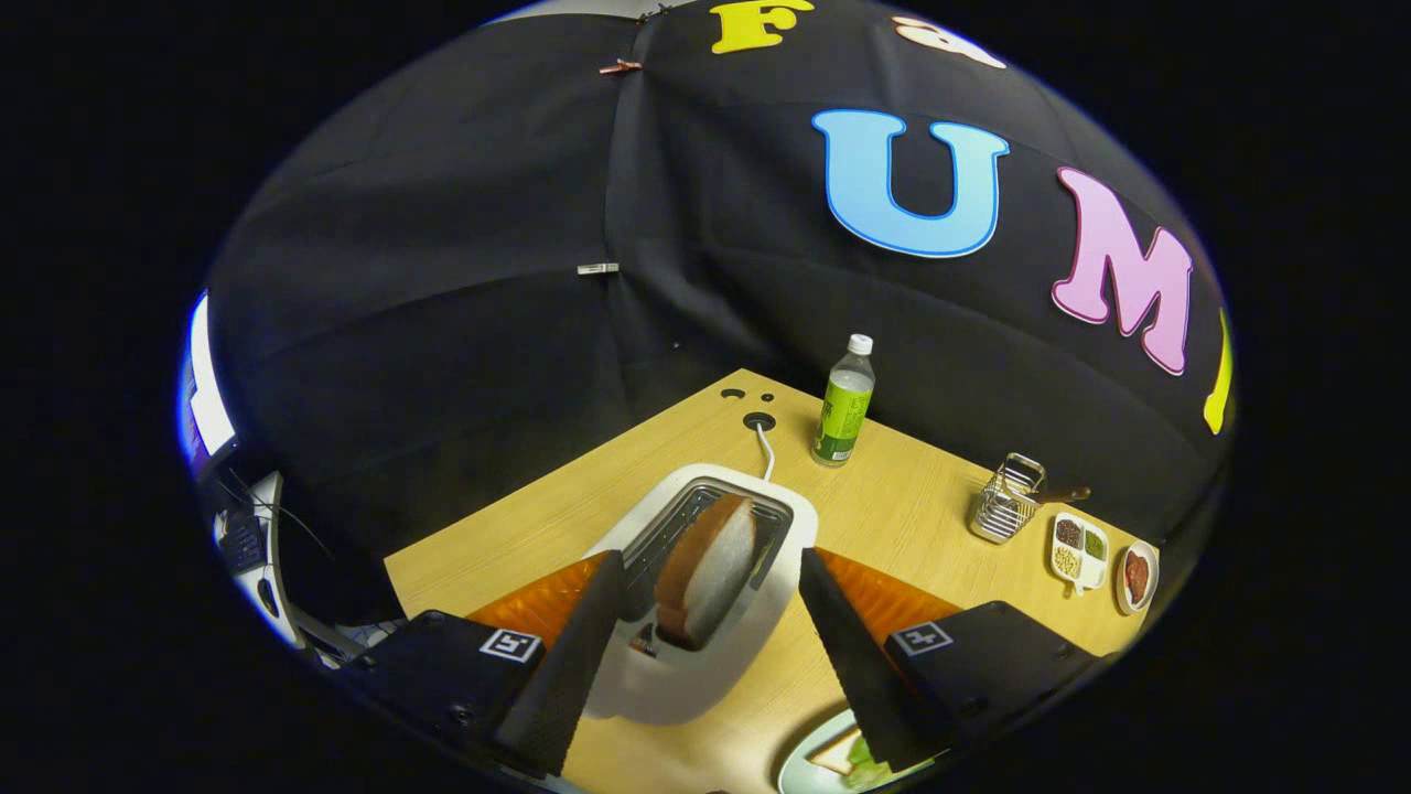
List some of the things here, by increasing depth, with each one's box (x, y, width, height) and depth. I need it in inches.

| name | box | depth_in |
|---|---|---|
| white divided dish | [583, 463, 235, 262] | 5.2 |
| bread slice | [654, 494, 102, 156] | 5.4 |
| metal wire basket | [970, 453, 75, 91] | 14.0 |
| green plastic bottle | [812, 334, 63, 132] | 17.5 |

